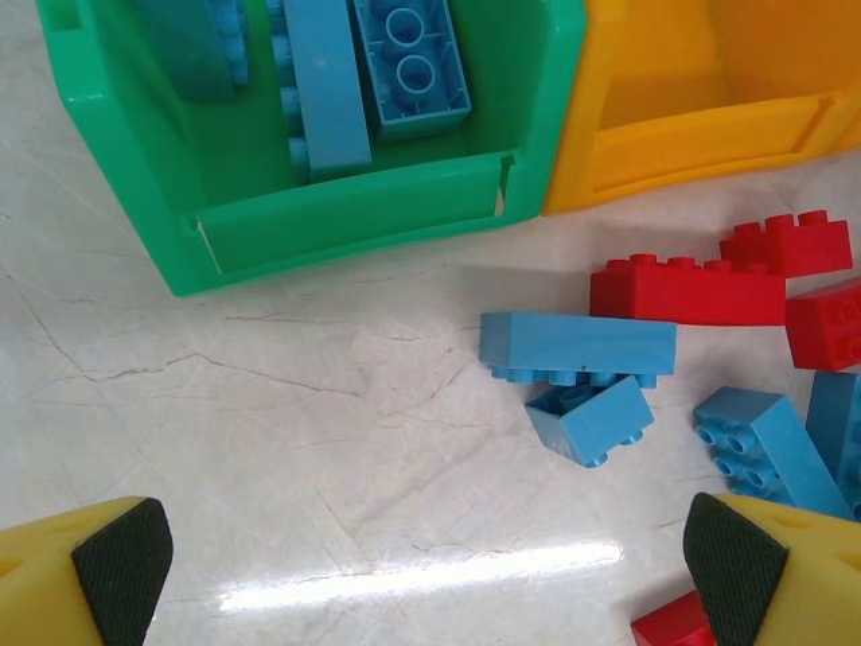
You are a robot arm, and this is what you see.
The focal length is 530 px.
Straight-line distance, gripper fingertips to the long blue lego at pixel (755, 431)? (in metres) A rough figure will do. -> approx. 0.16 m
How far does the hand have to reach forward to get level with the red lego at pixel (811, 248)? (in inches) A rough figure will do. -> approx. 5 in
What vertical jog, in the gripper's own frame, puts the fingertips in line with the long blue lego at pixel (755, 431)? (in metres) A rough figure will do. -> down: 0.05 m
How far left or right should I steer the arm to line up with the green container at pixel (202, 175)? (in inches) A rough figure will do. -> left: 3 in
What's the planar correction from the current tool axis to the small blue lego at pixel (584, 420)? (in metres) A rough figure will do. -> right: 0.05 m, down: 0.04 m
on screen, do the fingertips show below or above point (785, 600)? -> above
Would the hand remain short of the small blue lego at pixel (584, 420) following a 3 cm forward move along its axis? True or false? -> true
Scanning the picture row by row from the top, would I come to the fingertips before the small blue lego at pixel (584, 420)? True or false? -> false
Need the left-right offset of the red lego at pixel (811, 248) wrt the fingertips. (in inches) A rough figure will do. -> right: 6 in
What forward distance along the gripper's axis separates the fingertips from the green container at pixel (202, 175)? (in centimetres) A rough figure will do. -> approx. 12 cm
